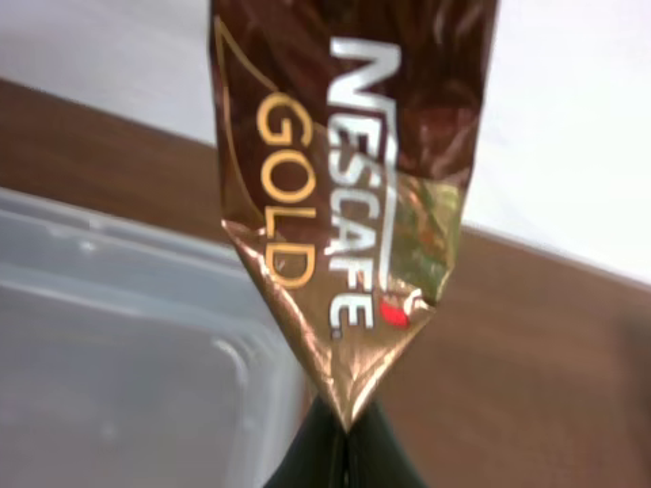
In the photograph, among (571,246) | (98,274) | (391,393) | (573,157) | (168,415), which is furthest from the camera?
(571,246)

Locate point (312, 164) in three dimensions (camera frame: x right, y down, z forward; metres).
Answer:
(-0.002, -0.014, 0.077)

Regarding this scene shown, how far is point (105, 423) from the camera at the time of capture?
29.3 cm

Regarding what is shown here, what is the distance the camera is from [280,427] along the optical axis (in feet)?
1.058

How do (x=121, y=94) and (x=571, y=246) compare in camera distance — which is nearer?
(x=121, y=94)

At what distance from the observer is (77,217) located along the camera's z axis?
11.10 inches

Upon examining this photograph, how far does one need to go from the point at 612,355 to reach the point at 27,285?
0.534m

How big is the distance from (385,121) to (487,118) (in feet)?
1.151

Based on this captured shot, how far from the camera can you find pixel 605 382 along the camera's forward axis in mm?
416

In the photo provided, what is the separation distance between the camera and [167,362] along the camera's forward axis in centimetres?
32.5

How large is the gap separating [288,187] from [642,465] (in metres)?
0.465

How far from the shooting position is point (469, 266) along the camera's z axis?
458 millimetres

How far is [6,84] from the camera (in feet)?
1.462

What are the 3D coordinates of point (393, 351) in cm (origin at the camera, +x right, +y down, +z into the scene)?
(1.2, 1.9, 7.8)

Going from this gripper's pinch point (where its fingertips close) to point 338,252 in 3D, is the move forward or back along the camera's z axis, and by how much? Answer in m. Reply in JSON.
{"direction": "back", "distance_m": 0.017}

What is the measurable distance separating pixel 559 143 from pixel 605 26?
0.350 ft

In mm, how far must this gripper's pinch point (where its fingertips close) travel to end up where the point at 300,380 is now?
258

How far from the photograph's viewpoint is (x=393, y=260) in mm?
78

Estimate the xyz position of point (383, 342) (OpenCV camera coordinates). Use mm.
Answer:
(10, 18, 78)

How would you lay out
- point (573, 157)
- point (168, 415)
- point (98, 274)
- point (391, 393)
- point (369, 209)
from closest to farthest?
point (369, 209)
point (168, 415)
point (98, 274)
point (391, 393)
point (573, 157)

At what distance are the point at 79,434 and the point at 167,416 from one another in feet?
0.172

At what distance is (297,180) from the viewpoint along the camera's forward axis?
0.077 m

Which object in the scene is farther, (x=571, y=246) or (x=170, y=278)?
(x=571, y=246)

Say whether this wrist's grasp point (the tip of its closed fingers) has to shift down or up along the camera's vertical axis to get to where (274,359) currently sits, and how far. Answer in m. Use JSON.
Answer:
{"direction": "down", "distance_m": 0.057}

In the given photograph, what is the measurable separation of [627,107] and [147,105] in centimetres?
43.7

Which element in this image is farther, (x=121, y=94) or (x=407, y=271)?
(x=121, y=94)

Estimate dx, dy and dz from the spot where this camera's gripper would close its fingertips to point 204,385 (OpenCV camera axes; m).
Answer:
(-0.091, 0.068, 0.226)
